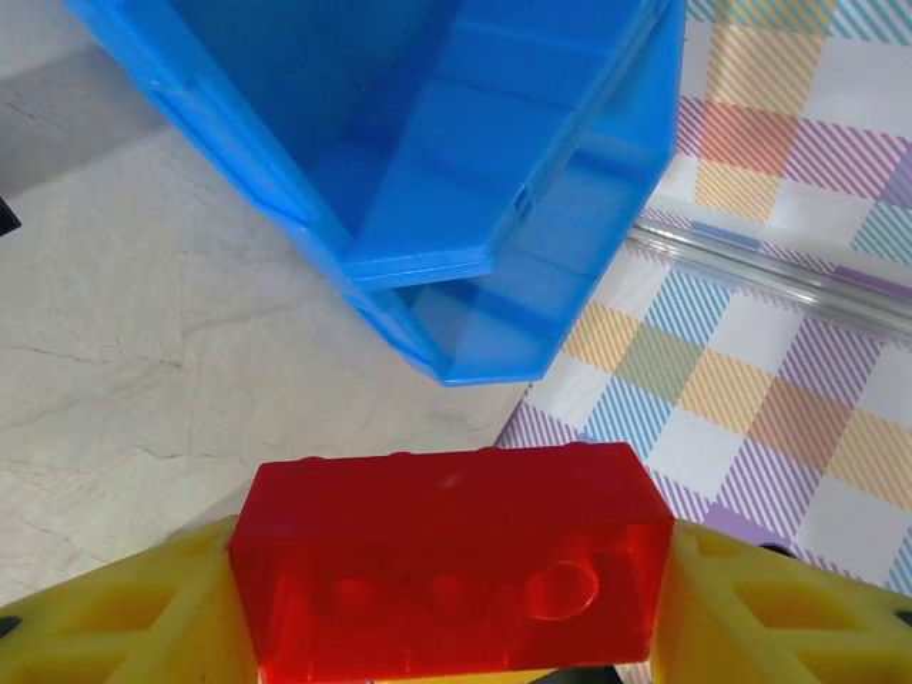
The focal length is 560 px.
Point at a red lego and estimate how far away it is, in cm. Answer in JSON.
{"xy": [489, 559], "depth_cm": 8.2}
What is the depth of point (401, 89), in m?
0.29
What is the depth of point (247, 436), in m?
0.33
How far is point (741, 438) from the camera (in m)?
0.68
